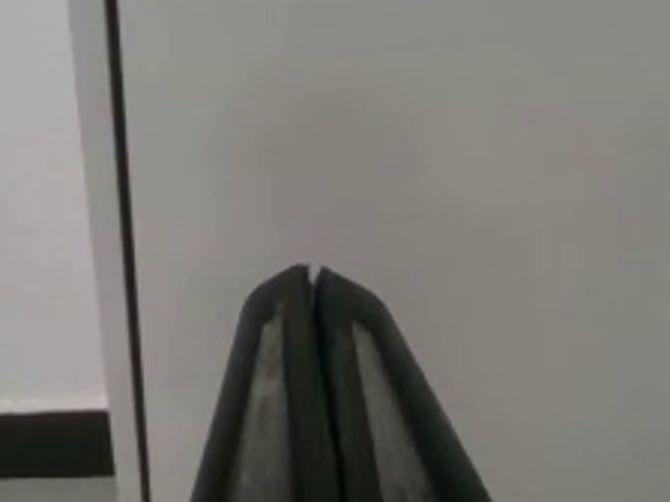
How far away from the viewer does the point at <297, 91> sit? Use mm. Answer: Around 237 millimetres.
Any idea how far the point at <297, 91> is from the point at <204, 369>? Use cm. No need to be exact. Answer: Around 9 centimetres.
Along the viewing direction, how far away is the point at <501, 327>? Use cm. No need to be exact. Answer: Around 29 centimetres.
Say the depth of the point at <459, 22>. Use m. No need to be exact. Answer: Around 0.23 metres.
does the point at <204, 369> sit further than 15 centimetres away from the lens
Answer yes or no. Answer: Yes.
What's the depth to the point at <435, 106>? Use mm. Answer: Around 245 millimetres.
